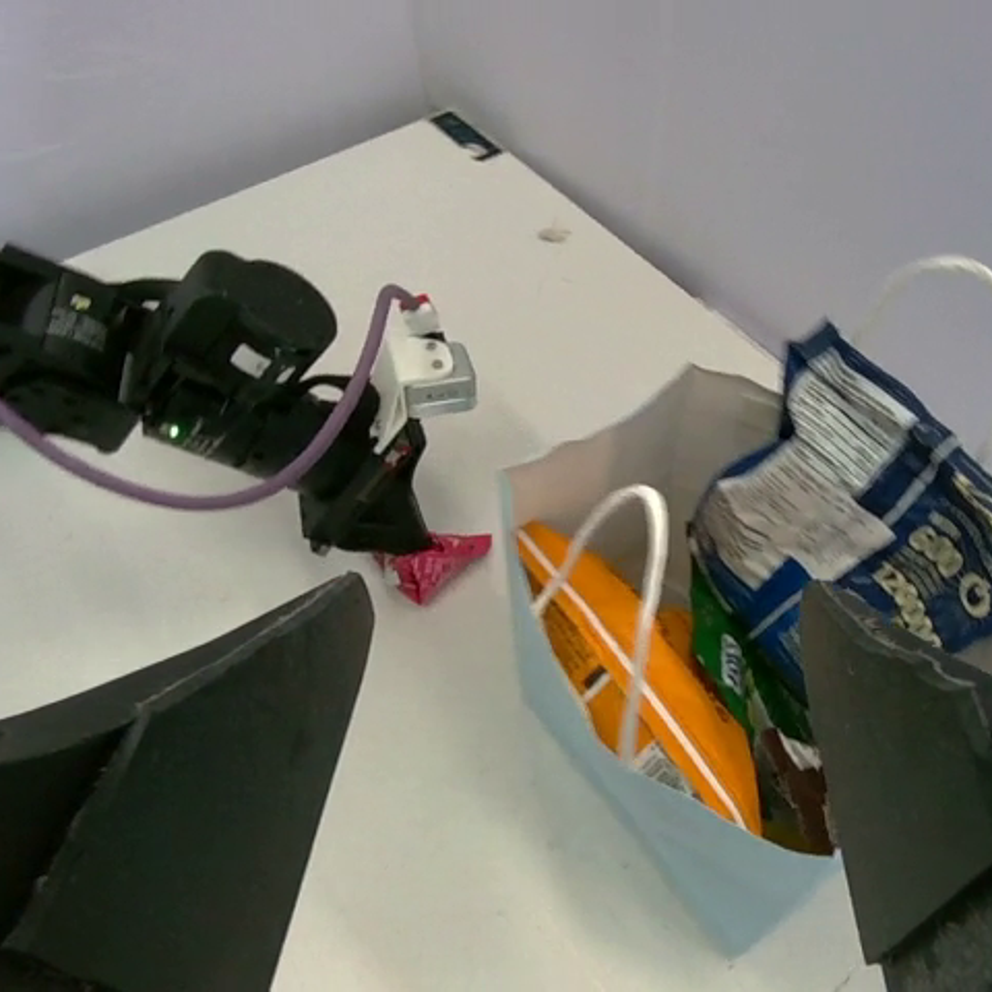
lateral move to align with the bag @ (738, 883) = Right 5.7 centimetres.
the red wrapper lateral side relative to the gripper = Left.
lateral move to align with the packet @ (869, 501) = Right 10.7 centimetres.
the red wrapper along-axis offset from the gripper tips = 24.5 centimetres.
